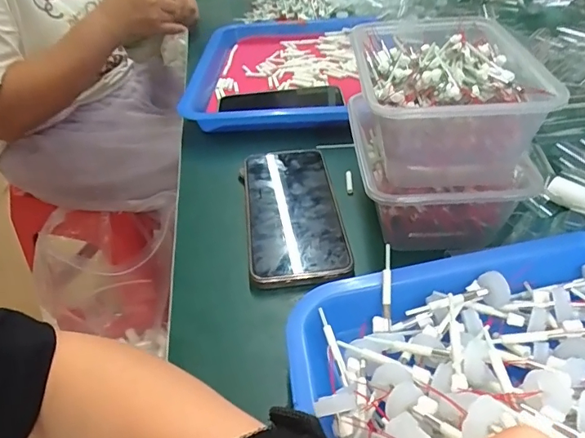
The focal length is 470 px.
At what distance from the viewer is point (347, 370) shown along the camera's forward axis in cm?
26.0

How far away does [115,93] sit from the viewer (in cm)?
81.8

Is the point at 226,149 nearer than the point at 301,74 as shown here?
Yes

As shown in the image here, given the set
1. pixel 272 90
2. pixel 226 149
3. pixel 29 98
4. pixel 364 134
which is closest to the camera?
pixel 364 134

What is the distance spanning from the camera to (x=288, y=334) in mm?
287

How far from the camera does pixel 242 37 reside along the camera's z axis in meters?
0.788

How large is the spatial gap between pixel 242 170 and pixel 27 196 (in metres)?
0.623

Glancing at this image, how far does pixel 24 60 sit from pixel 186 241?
1.555ft

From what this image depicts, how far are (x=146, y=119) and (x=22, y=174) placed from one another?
0.239 metres

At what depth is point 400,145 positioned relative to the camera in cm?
34.2

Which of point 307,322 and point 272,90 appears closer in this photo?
point 307,322

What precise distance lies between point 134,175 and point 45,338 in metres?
0.607

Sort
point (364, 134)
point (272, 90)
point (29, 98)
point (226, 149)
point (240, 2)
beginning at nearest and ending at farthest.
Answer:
point (364, 134) → point (226, 149) → point (272, 90) → point (29, 98) → point (240, 2)

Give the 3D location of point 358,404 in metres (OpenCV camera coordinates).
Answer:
(0.032, 0.091, 0.229)

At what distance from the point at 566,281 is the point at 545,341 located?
0.059 meters

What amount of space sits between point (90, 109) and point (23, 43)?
155 mm

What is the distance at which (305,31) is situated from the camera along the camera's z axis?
2.474ft

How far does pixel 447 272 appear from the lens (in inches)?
11.76

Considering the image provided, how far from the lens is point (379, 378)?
24.7cm

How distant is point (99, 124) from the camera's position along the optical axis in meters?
0.796

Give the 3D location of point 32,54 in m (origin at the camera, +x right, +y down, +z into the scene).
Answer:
(-0.370, -0.235, 0.668)

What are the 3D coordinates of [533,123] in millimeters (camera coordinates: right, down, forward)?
(149, -59, 291)
